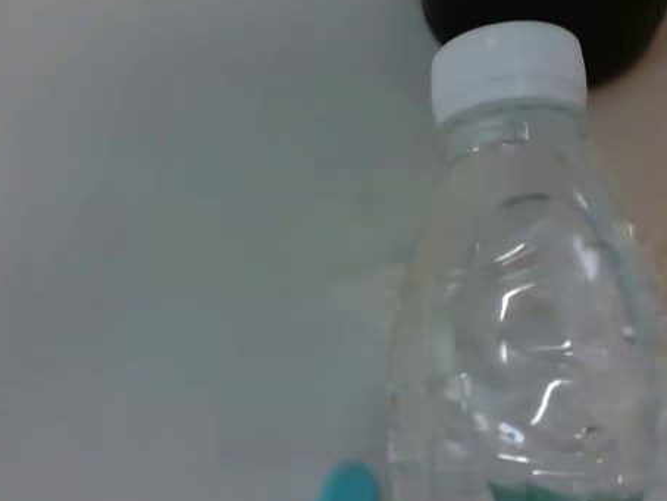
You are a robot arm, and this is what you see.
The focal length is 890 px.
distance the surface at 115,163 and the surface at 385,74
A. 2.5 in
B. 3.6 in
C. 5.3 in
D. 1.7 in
B
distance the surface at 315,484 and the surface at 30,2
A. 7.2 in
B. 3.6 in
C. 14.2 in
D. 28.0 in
A
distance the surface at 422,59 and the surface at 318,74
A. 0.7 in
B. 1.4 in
B
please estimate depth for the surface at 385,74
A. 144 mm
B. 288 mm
B
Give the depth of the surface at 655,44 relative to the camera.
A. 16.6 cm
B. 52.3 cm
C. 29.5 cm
C
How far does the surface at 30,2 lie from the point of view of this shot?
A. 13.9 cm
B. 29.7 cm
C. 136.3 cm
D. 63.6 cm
B
